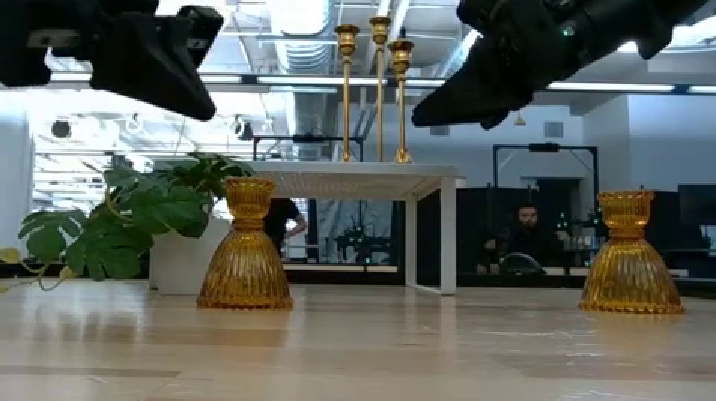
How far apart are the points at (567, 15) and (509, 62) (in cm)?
7.3
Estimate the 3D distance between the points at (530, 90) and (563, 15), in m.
0.064
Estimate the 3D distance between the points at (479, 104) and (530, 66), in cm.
5.2
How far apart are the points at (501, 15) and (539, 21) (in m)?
0.034
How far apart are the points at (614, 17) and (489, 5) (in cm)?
9.8
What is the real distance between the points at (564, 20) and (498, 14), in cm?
8.5
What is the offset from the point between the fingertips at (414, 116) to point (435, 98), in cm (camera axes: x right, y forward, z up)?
1.4, -2.0, 1.1
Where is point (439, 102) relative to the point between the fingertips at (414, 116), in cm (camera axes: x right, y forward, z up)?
1.7, -2.2, 0.7
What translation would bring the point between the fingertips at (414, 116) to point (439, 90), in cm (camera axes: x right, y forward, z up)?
1.7, -2.2, 1.7
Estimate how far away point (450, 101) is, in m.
0.413
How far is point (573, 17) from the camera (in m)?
0.400
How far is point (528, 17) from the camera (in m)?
0.340
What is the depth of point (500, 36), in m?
0.422
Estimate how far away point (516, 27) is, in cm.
34.1
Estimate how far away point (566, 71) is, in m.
0.414
